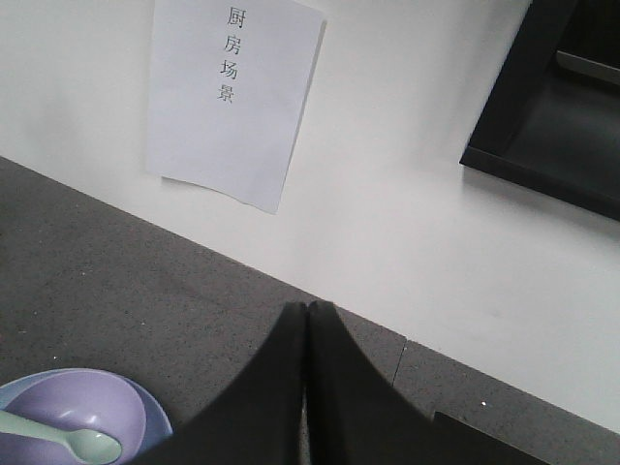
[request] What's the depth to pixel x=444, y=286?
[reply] 64.2cm.
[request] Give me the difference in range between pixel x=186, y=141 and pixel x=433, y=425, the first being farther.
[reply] 60.6cm.
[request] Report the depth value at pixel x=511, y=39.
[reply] 48.4cm.
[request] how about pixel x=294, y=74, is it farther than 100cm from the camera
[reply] Nope.
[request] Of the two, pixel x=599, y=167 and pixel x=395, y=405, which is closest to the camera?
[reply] Pixel x=395, y=405.
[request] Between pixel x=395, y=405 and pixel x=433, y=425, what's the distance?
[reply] 0.6cm.
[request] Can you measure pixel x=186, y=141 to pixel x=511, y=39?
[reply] 42.6cm.
